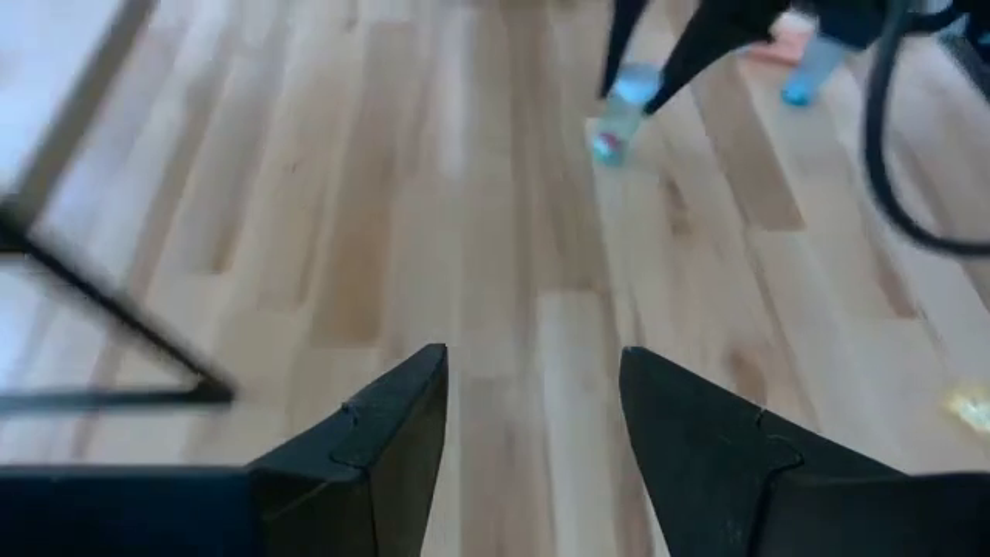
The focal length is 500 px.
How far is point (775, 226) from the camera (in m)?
0.317
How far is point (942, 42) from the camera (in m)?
0.419
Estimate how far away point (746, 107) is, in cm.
37.2
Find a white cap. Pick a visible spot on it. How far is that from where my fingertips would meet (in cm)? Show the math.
Where the fingertips would meet: at (544, 370), depth ≈ 11.0 cm
White cap: at (638, 82), depth ≈ 29.0 cm
Ahead = object depth − fingertip depth = 29.0 − 11.0 = 18.0 cm
Right of the fingertips ≈ 7.1 cm
Down from the fingertips ≈ -13.5 cm
Total distance = √(ahead² + right² + down²) = √(18.0² + 7.1² + (-13.5)²) = 23.6 cm
